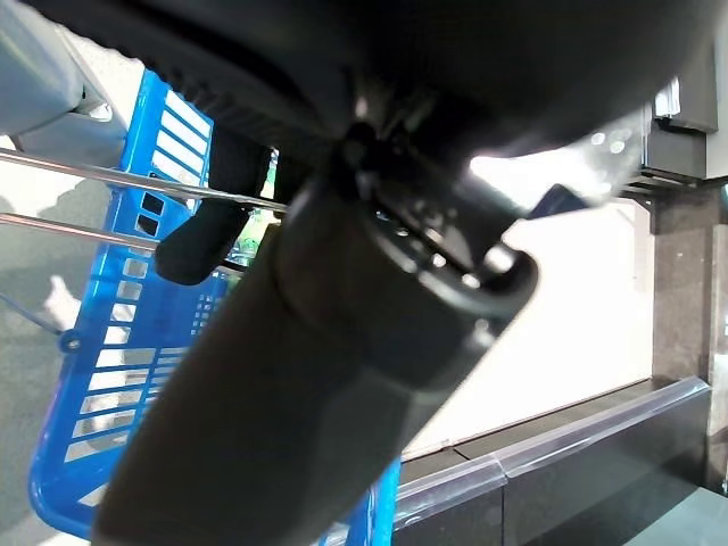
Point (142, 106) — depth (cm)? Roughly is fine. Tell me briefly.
Point (142, 106) sits about 26 centimeters away.
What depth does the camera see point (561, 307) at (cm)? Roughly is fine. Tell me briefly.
I'd estimate 84 centimeters.
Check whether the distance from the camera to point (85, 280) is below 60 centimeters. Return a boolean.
true
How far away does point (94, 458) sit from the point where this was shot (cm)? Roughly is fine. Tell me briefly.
28 centimeters.
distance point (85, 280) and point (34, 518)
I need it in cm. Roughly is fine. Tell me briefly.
About 30 centimeters.
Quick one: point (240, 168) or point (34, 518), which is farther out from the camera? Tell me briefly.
Looks like point (34, 518).
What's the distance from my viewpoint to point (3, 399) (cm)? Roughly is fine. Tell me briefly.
Its depth is about 40 centimeters.
